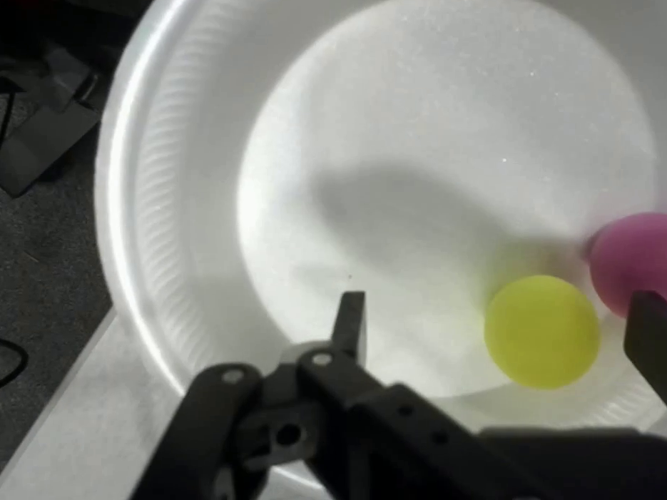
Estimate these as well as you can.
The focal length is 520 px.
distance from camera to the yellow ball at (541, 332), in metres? Approximately 0.181 metres
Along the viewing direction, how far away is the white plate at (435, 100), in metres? Approximately 0.177 metres
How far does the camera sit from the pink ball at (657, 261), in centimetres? Approximately 17.7 centimetres
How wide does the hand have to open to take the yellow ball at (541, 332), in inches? Approximately 1.6 inches
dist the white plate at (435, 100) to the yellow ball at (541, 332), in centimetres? Approximately 8.7 centimetres
